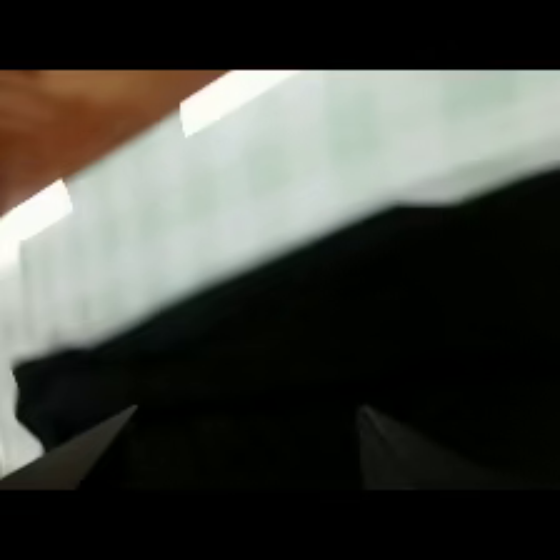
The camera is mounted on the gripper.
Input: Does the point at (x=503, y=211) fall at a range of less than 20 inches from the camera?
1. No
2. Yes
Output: 2
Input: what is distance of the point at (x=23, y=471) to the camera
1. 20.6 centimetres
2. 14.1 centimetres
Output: 2
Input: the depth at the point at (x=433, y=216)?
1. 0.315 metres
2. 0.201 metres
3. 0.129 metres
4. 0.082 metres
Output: 1
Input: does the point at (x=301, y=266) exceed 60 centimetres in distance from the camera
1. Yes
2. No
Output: 2
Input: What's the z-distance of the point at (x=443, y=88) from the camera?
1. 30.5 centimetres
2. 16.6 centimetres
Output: 1
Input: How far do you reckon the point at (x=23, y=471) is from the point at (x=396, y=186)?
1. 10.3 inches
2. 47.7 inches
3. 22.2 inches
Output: 1
